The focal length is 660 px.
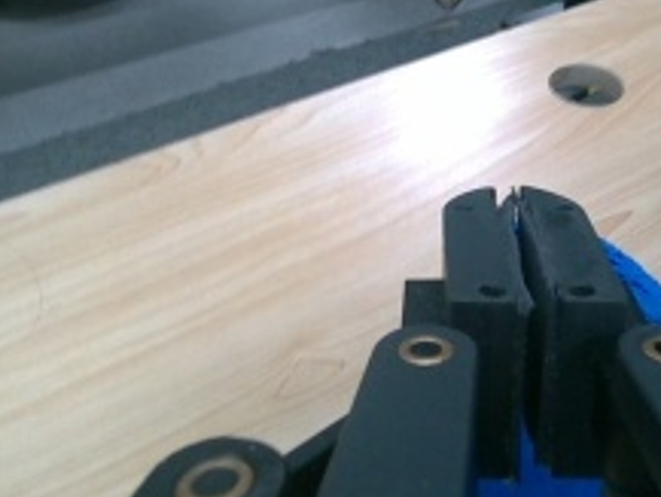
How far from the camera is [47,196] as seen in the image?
0.385 metres

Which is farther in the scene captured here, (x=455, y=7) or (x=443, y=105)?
(x=455, y=7)

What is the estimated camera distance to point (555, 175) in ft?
1.168

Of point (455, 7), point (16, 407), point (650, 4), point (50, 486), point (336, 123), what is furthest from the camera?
point (455, 7)

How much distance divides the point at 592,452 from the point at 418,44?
155.1cm

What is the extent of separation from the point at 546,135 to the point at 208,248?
0.666ft

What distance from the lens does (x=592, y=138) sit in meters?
0.374

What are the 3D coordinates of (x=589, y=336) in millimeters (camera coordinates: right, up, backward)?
(30, -10, -75)

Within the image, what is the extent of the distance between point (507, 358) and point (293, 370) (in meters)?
0.222

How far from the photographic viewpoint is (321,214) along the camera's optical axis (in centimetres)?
35.4

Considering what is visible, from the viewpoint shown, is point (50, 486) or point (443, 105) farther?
point (443, 105)

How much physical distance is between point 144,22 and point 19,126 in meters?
0.425

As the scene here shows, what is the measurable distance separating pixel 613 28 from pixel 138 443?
41.0cm

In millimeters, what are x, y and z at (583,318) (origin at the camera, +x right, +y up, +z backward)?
(30, -8, -74)

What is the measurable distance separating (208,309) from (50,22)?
1.637 metres

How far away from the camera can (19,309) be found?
0.333 m

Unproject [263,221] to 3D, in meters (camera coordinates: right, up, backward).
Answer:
(-0.033, 0.015, -0.356)

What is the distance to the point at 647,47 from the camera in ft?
1.430

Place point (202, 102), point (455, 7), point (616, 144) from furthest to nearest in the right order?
1. point (455, 7)
2. point (202, 102)
3. point (616, 144)

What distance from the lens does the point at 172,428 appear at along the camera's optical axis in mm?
282

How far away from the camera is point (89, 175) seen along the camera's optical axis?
0.394m

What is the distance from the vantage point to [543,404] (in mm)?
78

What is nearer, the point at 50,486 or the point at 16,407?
the point at 50,486
